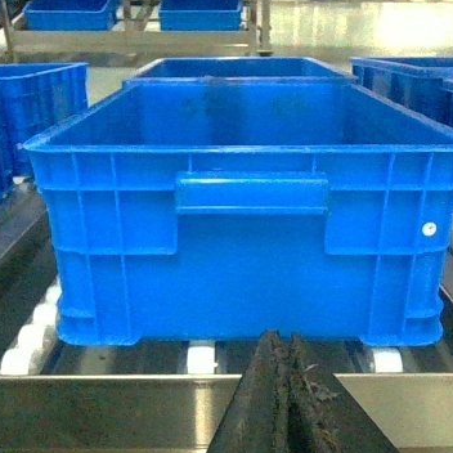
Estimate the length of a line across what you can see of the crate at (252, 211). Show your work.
Physical span ≈ 29.0 cm
Edge pixels: (49, 211), (452, 211)
Span in the image = 452 − 49 = 403 px
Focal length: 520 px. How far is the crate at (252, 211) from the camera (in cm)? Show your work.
Depth = focal length × physical span / span in the image = 520 × 29.0 / 403 = 37.4 cm
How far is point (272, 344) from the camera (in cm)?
10.7
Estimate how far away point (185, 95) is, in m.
0.741
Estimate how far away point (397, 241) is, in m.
0.378
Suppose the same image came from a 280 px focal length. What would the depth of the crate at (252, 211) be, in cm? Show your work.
Depth = focal length × physical span / span in the image = 280 × 29.0 / 403 = 20.1 cm
